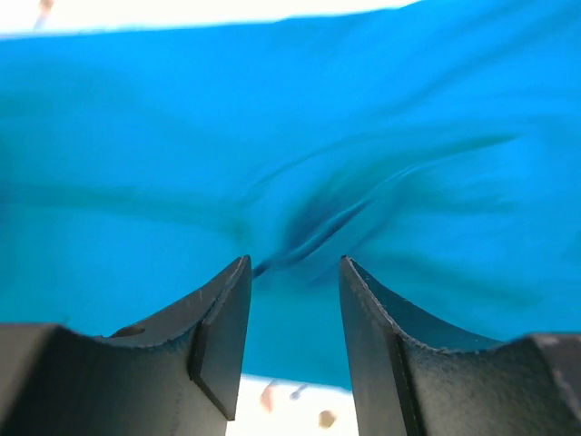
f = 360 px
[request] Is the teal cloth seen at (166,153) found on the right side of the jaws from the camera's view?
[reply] No
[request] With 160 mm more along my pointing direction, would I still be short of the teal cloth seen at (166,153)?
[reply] No
